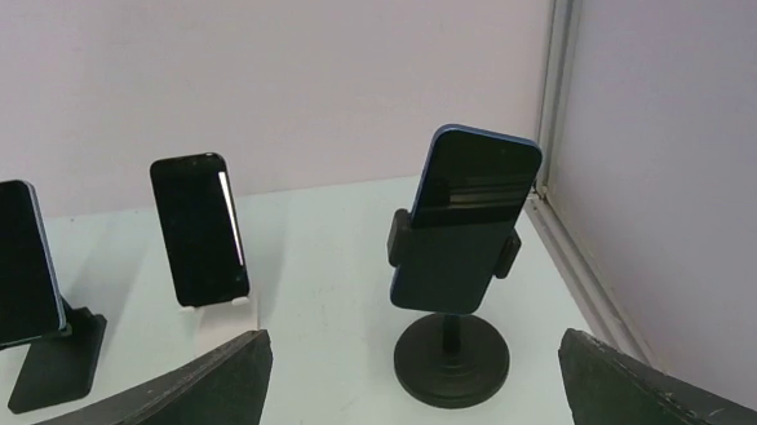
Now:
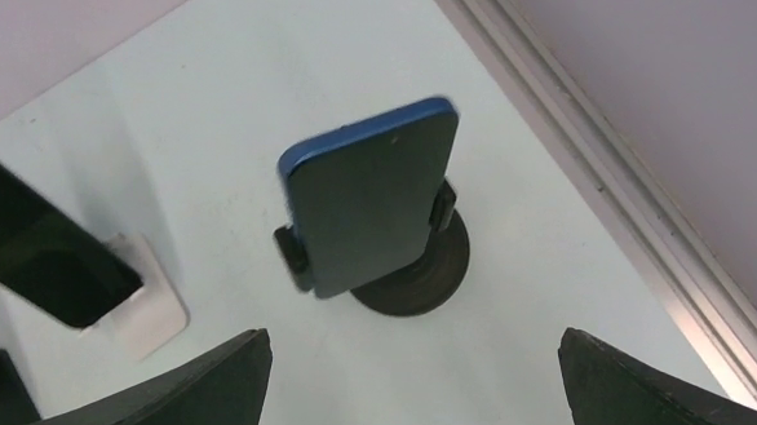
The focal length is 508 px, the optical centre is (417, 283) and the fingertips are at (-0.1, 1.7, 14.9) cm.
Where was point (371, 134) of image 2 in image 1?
[492, 137]
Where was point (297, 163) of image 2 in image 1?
[445, 130]
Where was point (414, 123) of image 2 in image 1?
[518, 144]
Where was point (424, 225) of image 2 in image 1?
[489, 271]
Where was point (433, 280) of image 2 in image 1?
[467, 381]
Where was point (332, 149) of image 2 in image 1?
[467, 132]
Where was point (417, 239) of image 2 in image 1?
[479, 284]
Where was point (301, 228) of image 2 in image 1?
[419, 207]
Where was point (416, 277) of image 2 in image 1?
[455, 372]
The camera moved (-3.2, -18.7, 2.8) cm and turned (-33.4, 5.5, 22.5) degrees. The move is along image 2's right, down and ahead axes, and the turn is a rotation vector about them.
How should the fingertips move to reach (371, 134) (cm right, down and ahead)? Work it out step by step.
Same point in image 1: (492, 137)
Lens distortion: small
Without the rotation = (492, 137) rotated by (33.4, -5.5, -22.5) degrees = (297, -318)
Disparity in y = -318 - 134 = -452 px
Pixels from centre = -318 - 283 = -601 px
Depth = (focal length * move down - pixels from centre * move ahead) / disparity = (508 * (-18.7) - (-601) * 2.8) / (-452) = (-9499.6 - (-1682.8)) / (-452) = -7816.8 / (-452) = 17.3 cm
Right of the camera = (x - centre x) * depth / focal length = (371 - 417) * 17.3 / 508 = -1.6 cm
Down from the camera = (y - centre y) * depth / focal length = (134 - 283) * 17.3 / 508 = -5.1 cm
Offset = (right, down, depth) - fingertips = (-1.6, -5.1, 17.3) - (-0.1, 1.7, 14.9) = (-1.5, -6.8, 2.4) cm
Is that point where the fingertips would close? no
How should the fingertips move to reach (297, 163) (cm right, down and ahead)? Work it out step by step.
Same point in image 1: (445, 130)
Lens distortion: small
Without the rotation = (445, 130) rotated by (33.4, -5.5, -22.5) degrees = (228, -304)
Disparity in y = -304 - 163 = -467 px
Pixels from centre = -304 - 283 = -587 px
Depth = (focal length * move down - pixels from centre * move ahead) / disparity = (508 * (-18.7) - (-587) * 2.8) / (-467) = (-9499.6 - (-1643.6)) / (-467) = -7856 / (-467) = 16.8 cm
Right of the camera = (x - centre x) * depth / focal length = (297 - 417) * 16.8 / 508 = -4.0 cm
Down from the camera = (y - centre y) * depth / focal length = (163 - 283) * 16.8 / 508 = -4.0 cm
Offset = (right, down, depth) - fingertips = (-4.0, -4.0, 16.8) - (-0.1, 1.7, 14.9) = (-3.9, -5.7, 1.9) cm
Is that point where the fingertips would close? no
